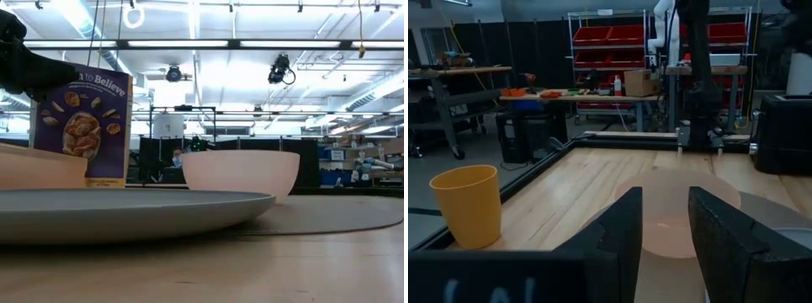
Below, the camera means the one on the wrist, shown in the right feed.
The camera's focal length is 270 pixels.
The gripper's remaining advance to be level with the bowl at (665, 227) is 9.7 inches.
